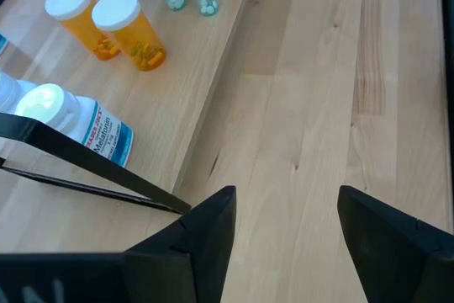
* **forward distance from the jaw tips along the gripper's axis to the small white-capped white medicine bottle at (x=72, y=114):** 3.9 inches.
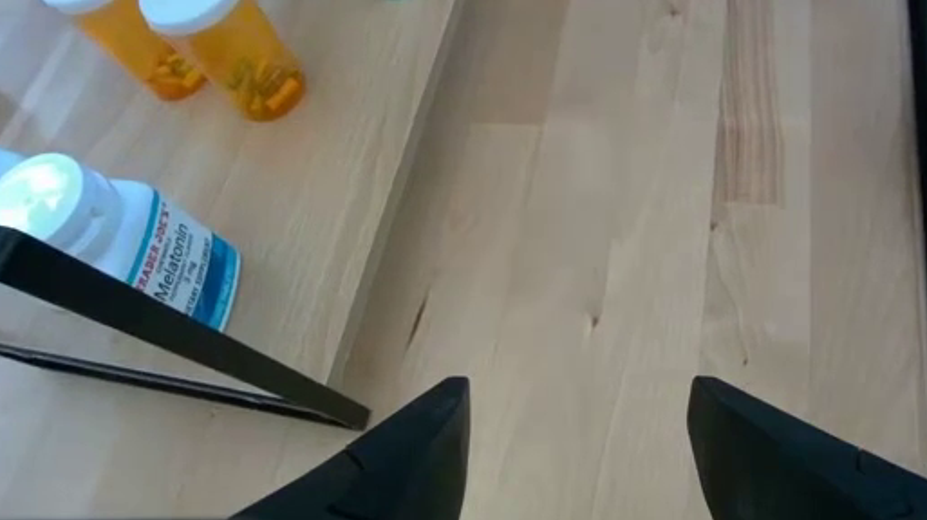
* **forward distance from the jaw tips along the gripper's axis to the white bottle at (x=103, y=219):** 3.9 inches.
